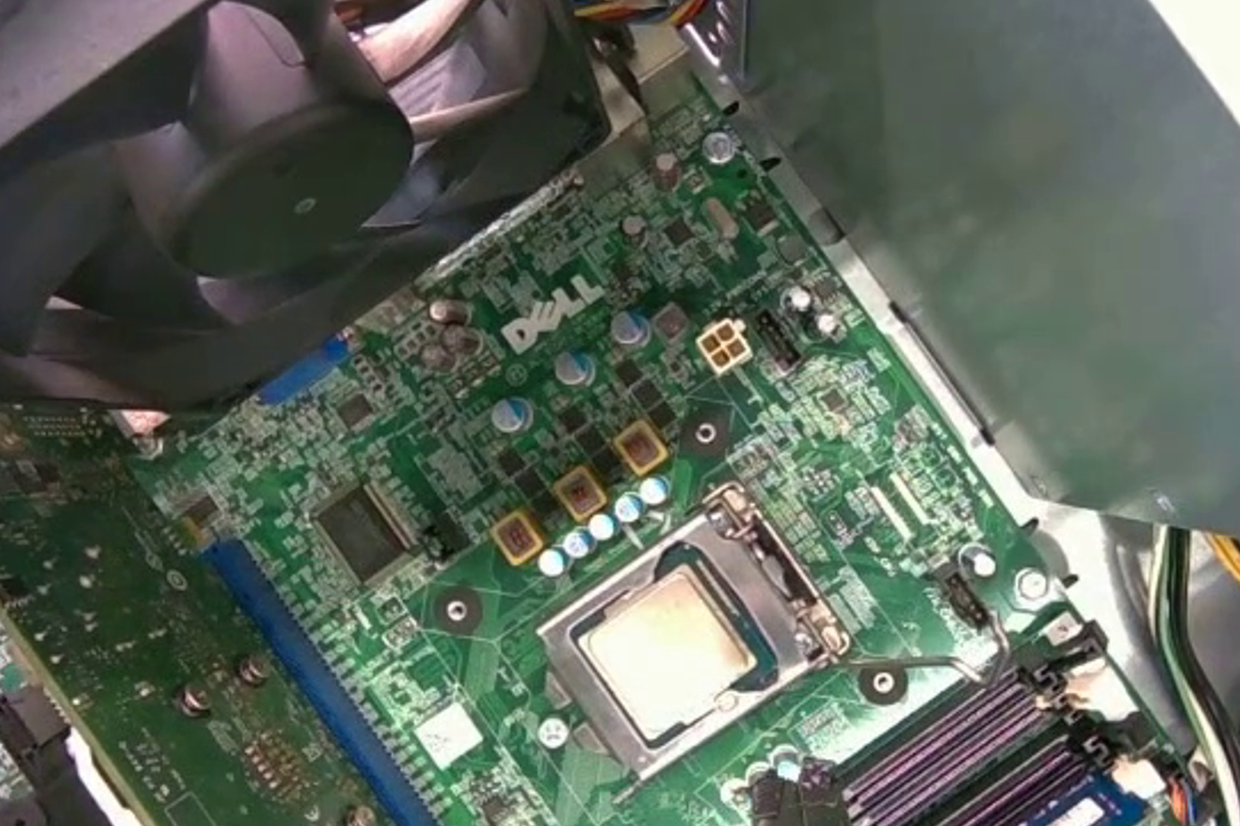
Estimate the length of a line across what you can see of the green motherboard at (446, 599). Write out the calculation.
True size ≈ 18.3 cm
Opposite edges: (107, 761), (915, 378)
Size in the image = sqrt((915 - 107)^2 + (761 - 378)^2) = 894 px
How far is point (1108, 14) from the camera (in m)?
0.090
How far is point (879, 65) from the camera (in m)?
0.147
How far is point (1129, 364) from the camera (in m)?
0.136
